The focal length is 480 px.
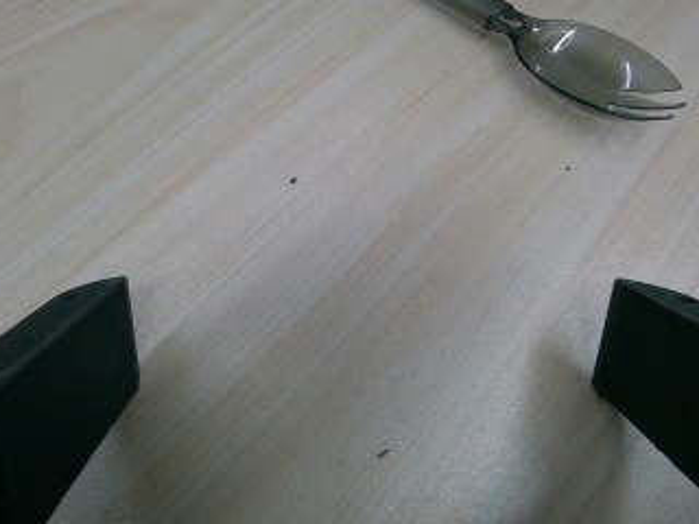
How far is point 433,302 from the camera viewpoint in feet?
0.351

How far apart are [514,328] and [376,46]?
92mm

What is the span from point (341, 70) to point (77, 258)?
0.088 meters

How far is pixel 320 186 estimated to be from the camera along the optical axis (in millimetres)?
119

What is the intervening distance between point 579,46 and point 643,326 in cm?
9.4

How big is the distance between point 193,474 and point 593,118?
13.3cm

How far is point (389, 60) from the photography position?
0.141m

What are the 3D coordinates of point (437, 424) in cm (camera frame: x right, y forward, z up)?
(1.8, 9.6, -3.2)

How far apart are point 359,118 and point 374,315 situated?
0.186 feet

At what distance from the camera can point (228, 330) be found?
0.102 metres

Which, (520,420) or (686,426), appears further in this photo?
(520,420)

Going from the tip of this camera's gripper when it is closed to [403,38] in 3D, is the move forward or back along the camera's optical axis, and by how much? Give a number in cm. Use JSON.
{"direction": "forward", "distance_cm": 3.1}

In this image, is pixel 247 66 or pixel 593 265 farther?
pixel 247 66

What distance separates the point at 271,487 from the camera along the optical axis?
89 millimetres

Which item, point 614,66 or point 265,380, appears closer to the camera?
point 265,380

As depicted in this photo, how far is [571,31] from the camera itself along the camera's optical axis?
140mm

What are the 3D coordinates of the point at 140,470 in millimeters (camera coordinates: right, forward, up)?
(-40, 89, -40)

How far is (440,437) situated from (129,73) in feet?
0.418

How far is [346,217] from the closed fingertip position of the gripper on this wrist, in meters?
0.019

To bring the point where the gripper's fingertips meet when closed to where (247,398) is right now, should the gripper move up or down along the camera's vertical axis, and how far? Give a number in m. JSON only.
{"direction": "down", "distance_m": 0.020}

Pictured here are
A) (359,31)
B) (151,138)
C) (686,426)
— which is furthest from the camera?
(359,31)

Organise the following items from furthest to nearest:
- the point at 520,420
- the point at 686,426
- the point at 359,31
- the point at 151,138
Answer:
the point at 359,31 > the point at 151,138 > the point at 520,420 > the point at 686,426

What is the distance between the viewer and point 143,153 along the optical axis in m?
0.121

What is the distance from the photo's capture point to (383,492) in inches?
3.53

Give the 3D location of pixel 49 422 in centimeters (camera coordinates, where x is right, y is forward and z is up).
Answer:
(-3.9, 5.9, -2.1)

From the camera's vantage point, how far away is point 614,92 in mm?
132

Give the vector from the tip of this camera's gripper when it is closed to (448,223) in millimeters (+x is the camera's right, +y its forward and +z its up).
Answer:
(21, 3, 17)
